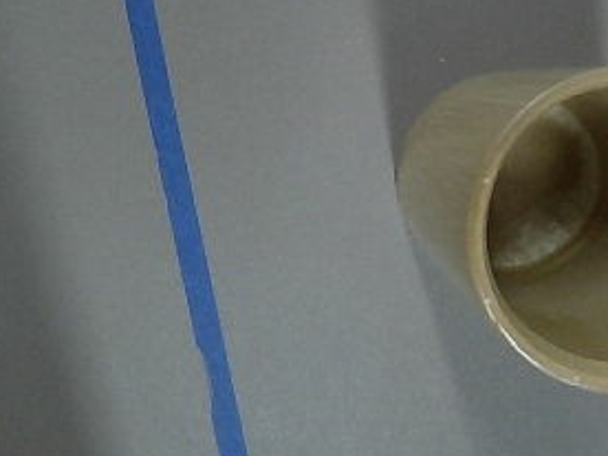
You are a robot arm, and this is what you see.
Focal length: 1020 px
I'd like the distance from the camera to the surface at 58,272.
1) 37 centimeters 2) 26 centimeters
=> 1
Where along the depth axis is the surface at 357,421, counting from the camera?
1) 39 centimeters 2) 23 centimeters
=> 1
How far does the surface at 360,23 sit from the surface at 598,219?
1) 7 centimeters 2) 11 centimeters
=> 2
From the camera, how far is the surface at 360,23?
1) 18 centimeters 2) 36 centimeters 3) 149 centimeters 4) 73 centimeters
=> 2
How far is the surface at 340,126 from me, looking through this camera?
1) 17 centimeters 2) 37 centimeters 3) 25 centimeters
=> 2
What's the distance between the surface at 58,272 and the surface at 357,421?
1) 6 centimeters 2) 12 centimeters
=> 2
distance the surface at 560,62 and the surface at 340,126
1) 12 centimeters 2) 8 centimeters
=> 2
Depth of the surface at 598,219 from the viewer?
1) 69 centimeters 2) 36 centimeters
=> 2
